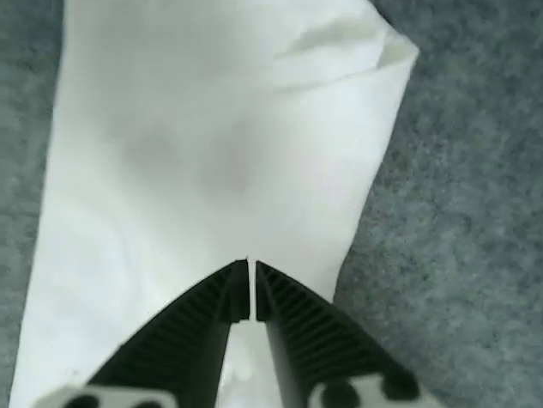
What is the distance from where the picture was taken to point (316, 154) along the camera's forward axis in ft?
0.448

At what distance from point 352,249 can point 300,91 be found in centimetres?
6.6

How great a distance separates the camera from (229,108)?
0.129m

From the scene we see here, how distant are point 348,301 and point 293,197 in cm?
5.5

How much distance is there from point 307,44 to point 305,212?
0.060m

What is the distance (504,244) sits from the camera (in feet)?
0.508

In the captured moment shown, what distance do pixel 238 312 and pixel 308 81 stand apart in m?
0.076

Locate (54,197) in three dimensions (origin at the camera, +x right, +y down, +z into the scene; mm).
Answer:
(-81, -2, 144)

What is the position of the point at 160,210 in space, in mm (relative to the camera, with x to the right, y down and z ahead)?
(-42, 2, 147)

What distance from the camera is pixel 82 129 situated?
13.1 cm

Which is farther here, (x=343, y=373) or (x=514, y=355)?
(x=514, y=355)

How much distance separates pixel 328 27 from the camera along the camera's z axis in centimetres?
11.7

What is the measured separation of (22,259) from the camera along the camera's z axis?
6.27 inches

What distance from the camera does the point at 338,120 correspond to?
131mm

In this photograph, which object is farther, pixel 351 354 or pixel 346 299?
pixel 346 299

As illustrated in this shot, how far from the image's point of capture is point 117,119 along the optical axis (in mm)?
130

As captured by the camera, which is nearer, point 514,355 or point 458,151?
point 458,151

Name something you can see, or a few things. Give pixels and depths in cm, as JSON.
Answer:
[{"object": "part-folded white cotton shirt", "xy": [214, 152], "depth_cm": 13.6}]
